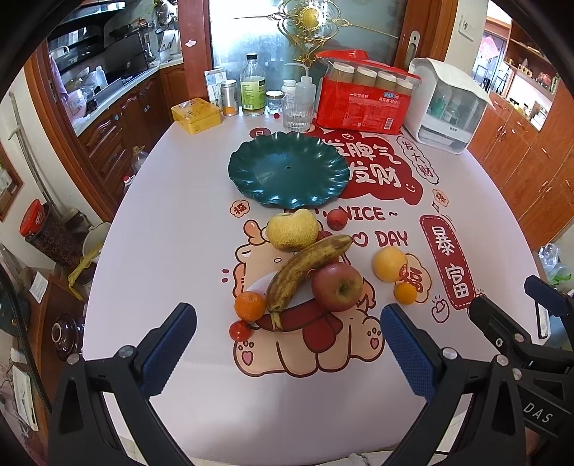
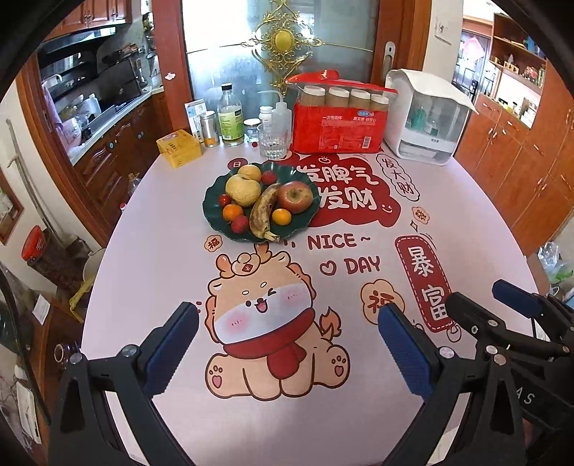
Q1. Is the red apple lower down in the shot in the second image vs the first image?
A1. no

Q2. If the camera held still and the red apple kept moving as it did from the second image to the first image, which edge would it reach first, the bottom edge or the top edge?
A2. the bottom edge

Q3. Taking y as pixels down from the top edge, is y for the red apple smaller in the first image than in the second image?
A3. no

